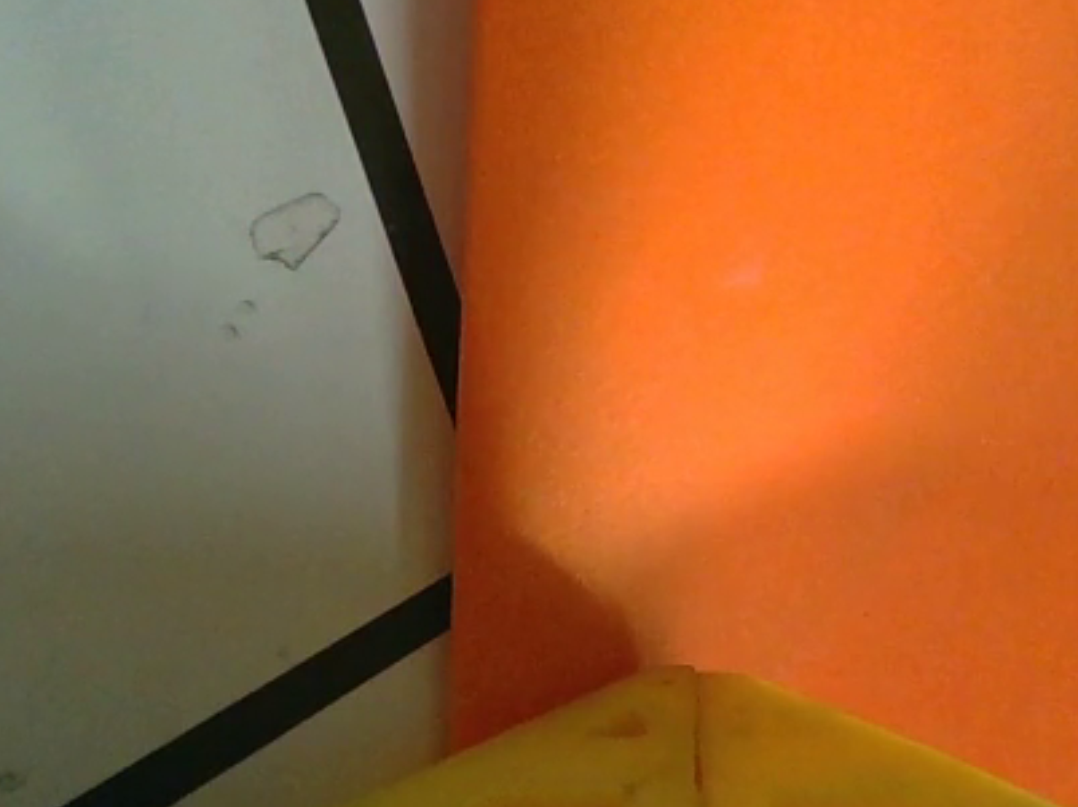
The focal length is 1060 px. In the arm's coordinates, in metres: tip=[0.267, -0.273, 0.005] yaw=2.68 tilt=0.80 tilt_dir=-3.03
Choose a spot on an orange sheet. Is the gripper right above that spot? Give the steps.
Orange sheet: pixel (787, 438)
Going straight down, the gripper lands at: (663, 721)
Gap right in the image ~ 0.013 m
Gap up in the image ~ 0.025 m
Image right, in the arm's axes = (cos(yaw), sin(yaw)) = (cos(2.68), sin(2.68)) = (-0.895, 0.445)
Image up, in the arm's axes = (-sin(yaw), cos(yaw)) = (-0.445, -0.895)
Move = gap right * image right + gap up * image up = 0.013 * (-0.895, 0.445) + 0.025 * (-0.445, -0.895) = (-0.023, -0.017) m
Target = tip + move = (0.267, -0.273) + (-0.023, -0.017) = (0.244, -0.290) m
Distance to move = sqrt((-0.023)**2 + (-0.017)**2) = 0.029 m
Lined up (within 0.02 m)? 0.029 >= 0.02, so no
